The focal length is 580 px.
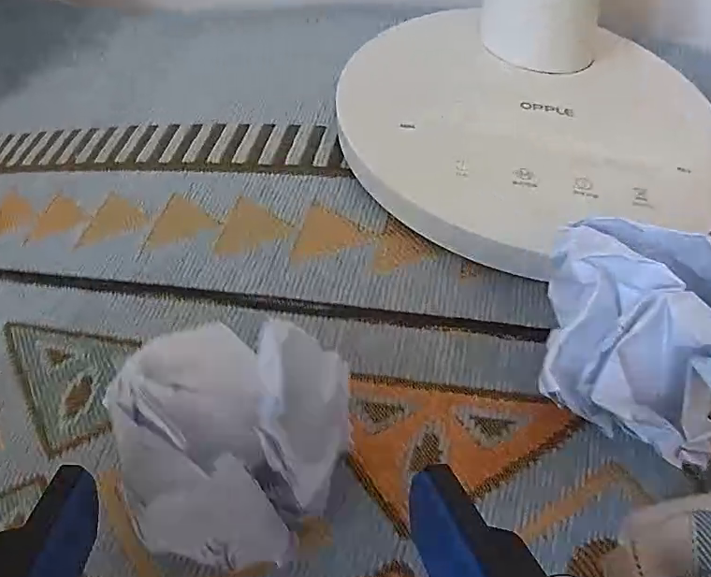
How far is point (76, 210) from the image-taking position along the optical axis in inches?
7.81

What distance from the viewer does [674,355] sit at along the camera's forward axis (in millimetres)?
103

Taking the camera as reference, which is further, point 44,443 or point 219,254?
point 219,254

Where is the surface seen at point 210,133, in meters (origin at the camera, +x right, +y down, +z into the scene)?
(-0.056, -0.062, 0.219)

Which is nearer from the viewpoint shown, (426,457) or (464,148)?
(426,457)

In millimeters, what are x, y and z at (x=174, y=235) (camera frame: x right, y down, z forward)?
(-60, -18, 186)

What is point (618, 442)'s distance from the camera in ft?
0.436

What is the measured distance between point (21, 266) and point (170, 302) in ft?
0.220

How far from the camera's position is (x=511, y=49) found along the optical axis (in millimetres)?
208

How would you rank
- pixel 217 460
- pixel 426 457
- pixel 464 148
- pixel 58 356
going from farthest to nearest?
pixel 464 148 → pixel 58 356 → pixel 426 457 → pixel 217 460

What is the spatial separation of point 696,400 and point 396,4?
24.2 centimetres

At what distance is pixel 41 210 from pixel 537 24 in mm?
204

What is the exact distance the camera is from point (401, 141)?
0.182 meters

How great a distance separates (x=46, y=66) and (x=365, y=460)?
271 mm

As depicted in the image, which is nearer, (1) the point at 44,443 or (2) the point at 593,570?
(2) the point at 593,570

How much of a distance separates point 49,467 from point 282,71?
18.8 cm

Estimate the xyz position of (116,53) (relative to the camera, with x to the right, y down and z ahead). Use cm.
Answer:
(-12.3, -12.9, 27.4)

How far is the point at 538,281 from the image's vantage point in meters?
0.164

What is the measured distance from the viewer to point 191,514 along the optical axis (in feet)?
0.352

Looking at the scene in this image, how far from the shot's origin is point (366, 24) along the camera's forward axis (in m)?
0.262

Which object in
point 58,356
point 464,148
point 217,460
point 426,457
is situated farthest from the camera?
point 464,148

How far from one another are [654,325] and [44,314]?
0.173m

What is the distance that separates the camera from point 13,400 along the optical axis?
149 millimetres
